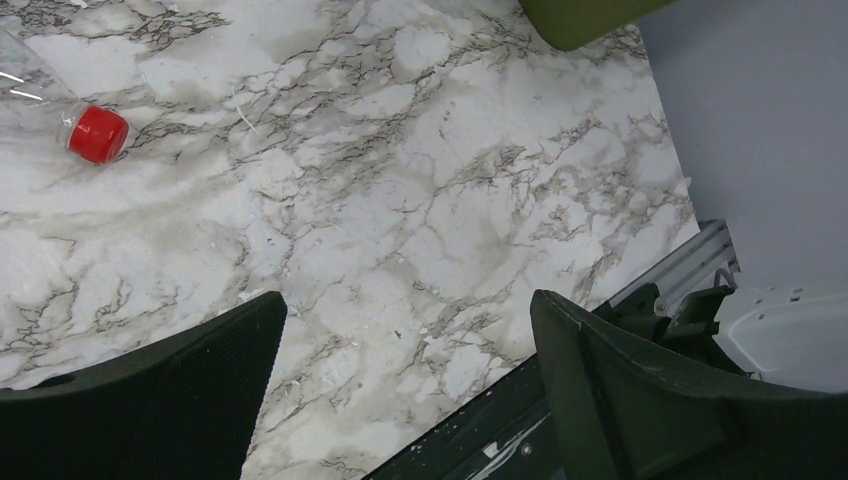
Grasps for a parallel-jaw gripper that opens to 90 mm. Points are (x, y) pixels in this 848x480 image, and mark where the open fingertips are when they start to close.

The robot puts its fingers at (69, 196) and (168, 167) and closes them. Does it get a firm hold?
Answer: No

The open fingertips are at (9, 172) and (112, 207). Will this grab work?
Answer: No

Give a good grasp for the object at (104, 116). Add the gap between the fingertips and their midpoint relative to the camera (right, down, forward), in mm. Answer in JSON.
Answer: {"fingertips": [[46, 154], [148, 128]], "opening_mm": 57, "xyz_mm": [-207, -66, 271]}

